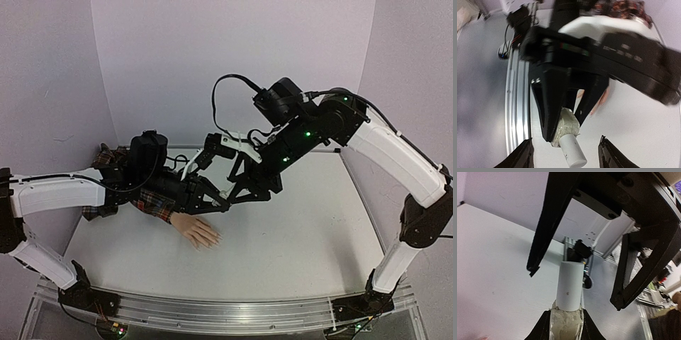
Pixel x=603, y=131 or the cap @ x=574, y=154, which one's closer?
The cap @ x=574, y=154
What depth does the camera see pixel x=469, y=75 at? Roughly is fine.
43 cm
Pixel x=530, y=33 closer than pixel x=470, y=47?
Yep
Give me the range from the camera to pixel x=612, y=126. Roughly is fine.
40 cm
